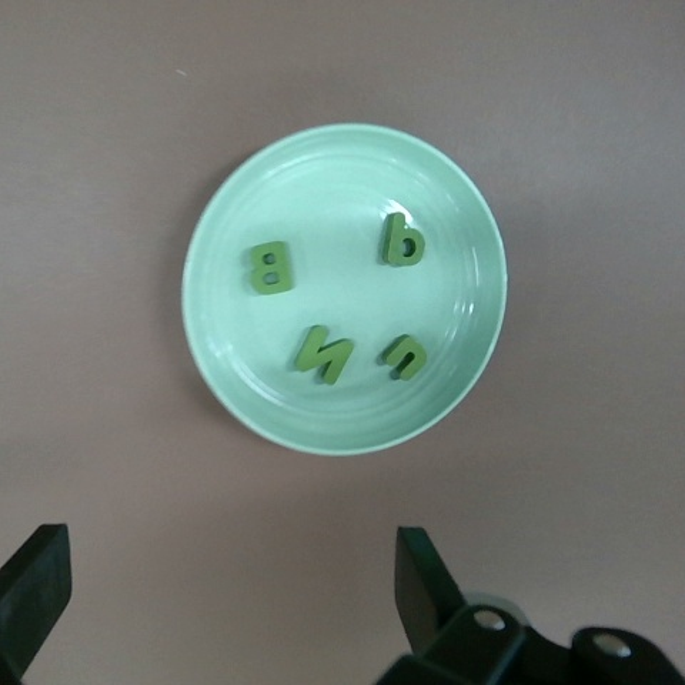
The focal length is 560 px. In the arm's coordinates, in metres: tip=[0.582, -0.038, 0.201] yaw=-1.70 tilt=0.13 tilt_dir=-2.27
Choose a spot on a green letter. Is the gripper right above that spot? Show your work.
Green letter: at (314, 353)
Going straight down, the gripper lands at: (216, 394)
Gap right in the picture ≈ 0.063 m
Gap up in the picture ≈ 0.027 m
Picture right, in the arm's axes = (cos(yaw), sin(yaw)) = (cos(-1.70), sin(-1.70)) = (-0.129, -0.992)
Picture up, in the arm's axes = (-sin(yaw), cos(yaw)) = (0.992, -0.129)
Move = gap right × picture right + gap up × picture up = 0.063 × (-0.129, -0.992) + 0.027 × (0.992, -0.129) = (0.019, -0.066) m
New position = tip + move = (0.582, -0.038) + (0.019, -0.066) = (0.601, -0.104) m
Length of the move = √(0.019² + (-0.066)²) = 0.069 m
Lined up (within 0.02 m)? 0.069 ≥ 0.02, so no
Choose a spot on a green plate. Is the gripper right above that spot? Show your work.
Green plate: at (324, 191)
Going straight down, the gripper lands at: (216, 394)
Gap right in the picture ≈ 0.070 m
Gap up in the picture ≈ 0.128 m
Picture right, in the arm's axes = (cos(yaw), sin(yaw)) = (cos(-1.70), sin(-1.70)) = (-0.129, -0.992)
Picture up, in the arm's axes = (-sin(yaw), cos(yaw)) = (0.992, -0.129)
Move = gap right × picture right + gap up × picture up = 0.070 × (-0.129, -0.992) + 0.128 × (0.992, -0.129) = (0.118, -0.086) m
New position = tip + move = (0.582, -0.038) + (0.118, -0.086) = (0.700, -0.124) m
Length of the move = √(0.118² + (-0.086)²) = 0.146 m
Lined up (within 0.02 m)? 0.146 ≥ 0.02, so no
